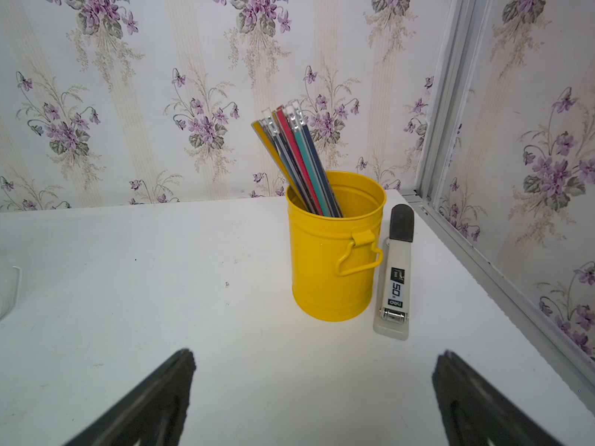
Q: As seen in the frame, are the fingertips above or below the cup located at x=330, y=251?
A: Below
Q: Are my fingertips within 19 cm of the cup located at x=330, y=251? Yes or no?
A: Yes
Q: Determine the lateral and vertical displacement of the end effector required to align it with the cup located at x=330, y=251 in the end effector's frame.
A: Right: 1.7 cm and down: 3.0 cm
